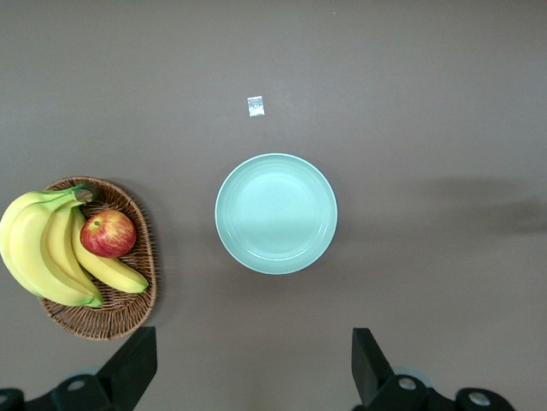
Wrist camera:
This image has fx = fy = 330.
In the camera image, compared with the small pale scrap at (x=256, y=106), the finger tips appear lower.
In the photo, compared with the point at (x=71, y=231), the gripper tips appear lower.
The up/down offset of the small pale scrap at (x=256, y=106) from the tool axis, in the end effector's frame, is 19 cm up.
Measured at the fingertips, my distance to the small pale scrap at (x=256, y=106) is 43 cm.
